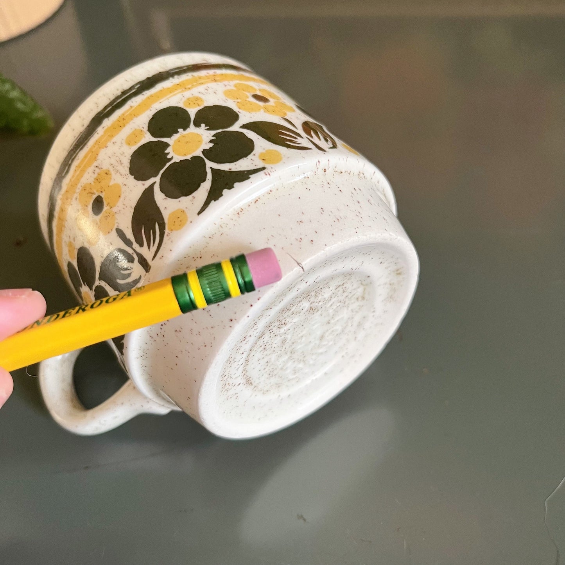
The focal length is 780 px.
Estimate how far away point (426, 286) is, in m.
0.237
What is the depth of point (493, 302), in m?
0.233
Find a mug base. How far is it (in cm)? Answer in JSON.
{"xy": [307, 340], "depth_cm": 18.8}
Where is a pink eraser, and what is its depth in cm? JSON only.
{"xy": [264, 267], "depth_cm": 14.7}
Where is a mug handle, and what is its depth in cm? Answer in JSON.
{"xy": [74, 408], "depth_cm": 20.1}
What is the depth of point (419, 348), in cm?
22.6
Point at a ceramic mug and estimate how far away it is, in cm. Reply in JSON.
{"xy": [205, 208], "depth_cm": 15.7}
